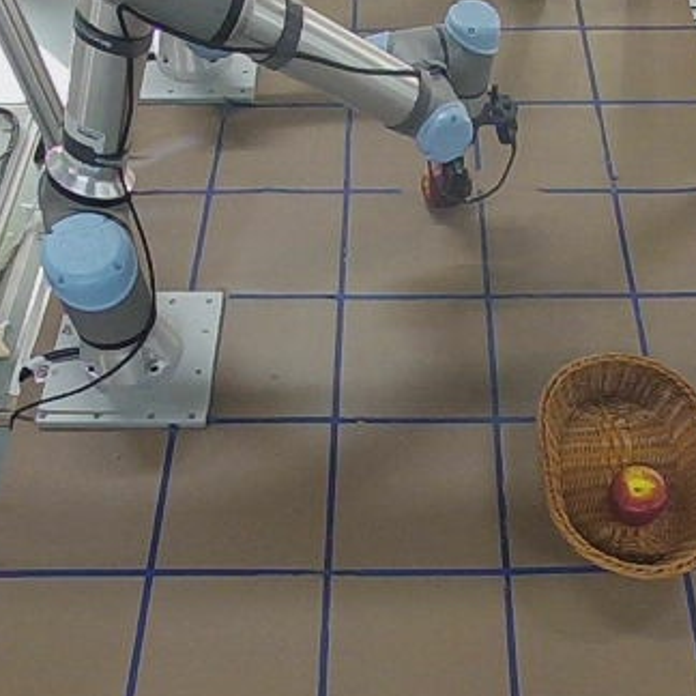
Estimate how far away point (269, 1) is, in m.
0.835
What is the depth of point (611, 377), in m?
1.173
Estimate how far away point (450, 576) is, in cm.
105.8
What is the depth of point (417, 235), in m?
1.367
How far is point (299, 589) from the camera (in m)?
1.051
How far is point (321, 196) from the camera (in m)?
1.412
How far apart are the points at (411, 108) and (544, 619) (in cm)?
66.9
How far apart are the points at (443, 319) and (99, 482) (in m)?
0.576
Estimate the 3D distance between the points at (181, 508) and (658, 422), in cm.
69.5
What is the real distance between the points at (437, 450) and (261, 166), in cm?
67.9
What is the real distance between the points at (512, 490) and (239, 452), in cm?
39.8
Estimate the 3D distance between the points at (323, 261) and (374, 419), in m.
0.331
